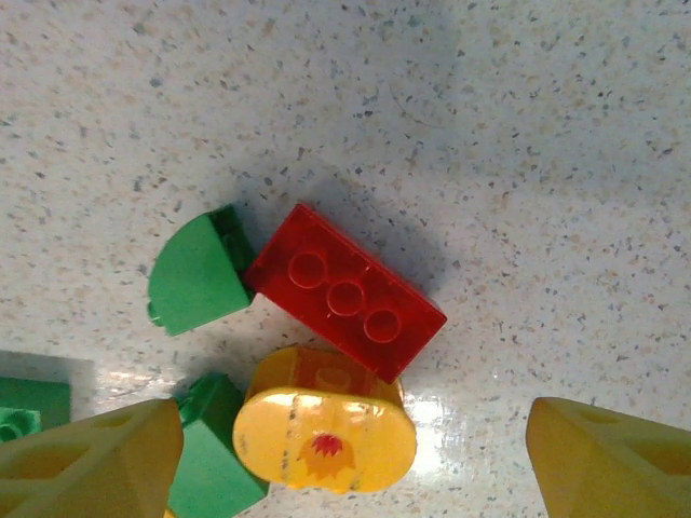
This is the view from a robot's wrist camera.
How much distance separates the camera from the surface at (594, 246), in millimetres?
around 163 mm
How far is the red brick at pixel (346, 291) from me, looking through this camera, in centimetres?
around 14.3 cm
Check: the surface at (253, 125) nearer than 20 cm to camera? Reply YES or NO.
YES
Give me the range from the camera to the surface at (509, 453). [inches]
around 7.2 in
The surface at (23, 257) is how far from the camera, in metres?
around 0.158 m
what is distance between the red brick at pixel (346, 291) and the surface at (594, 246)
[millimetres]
around 100 mm
